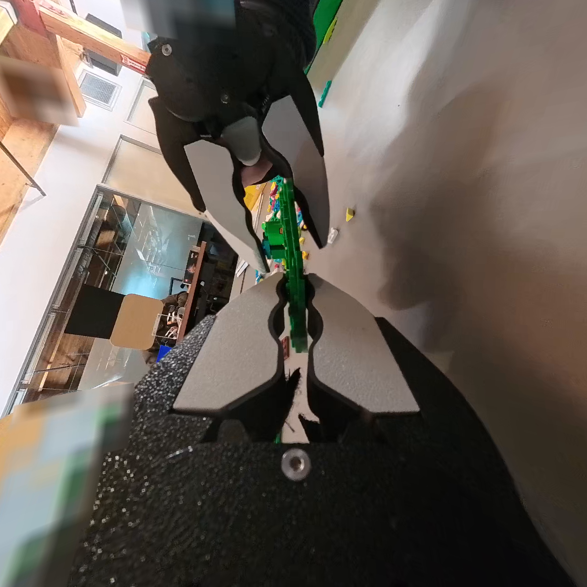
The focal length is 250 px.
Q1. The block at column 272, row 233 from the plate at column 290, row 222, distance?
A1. 1.7in

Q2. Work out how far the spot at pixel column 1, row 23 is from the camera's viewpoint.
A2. 94.3in

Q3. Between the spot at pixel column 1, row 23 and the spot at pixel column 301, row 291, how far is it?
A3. 176.9in

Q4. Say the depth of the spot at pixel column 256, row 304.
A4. 4.0in

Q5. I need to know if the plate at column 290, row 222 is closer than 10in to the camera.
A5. Yes

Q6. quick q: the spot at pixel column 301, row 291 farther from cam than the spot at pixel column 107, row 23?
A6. No

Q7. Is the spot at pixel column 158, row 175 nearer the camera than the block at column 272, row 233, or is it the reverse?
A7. The block at column 272, row 233

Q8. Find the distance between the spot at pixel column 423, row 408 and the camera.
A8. 2.5in

